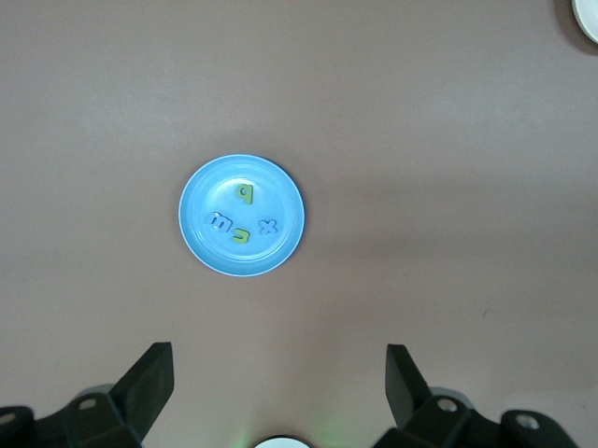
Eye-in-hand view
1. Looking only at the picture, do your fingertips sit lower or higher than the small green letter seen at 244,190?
In the picture, the fingertips appear lower than the small green letter seen at 244,190.
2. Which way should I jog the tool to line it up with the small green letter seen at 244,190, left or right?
Left, judging by the image.
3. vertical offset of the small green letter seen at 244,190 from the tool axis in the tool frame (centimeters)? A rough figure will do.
You'd move 8 centimeters up.
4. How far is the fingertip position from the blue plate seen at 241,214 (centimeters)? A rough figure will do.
Distance is 45 centimeters.
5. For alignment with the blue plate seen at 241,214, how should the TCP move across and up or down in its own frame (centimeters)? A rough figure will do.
Go 9 centimeters left and 5 centimeters up.
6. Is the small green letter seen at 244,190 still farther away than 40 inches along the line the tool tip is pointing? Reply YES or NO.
NO
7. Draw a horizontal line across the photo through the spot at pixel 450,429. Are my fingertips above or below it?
The fingertips appear above the spot at pixel 450,429 in the photo.
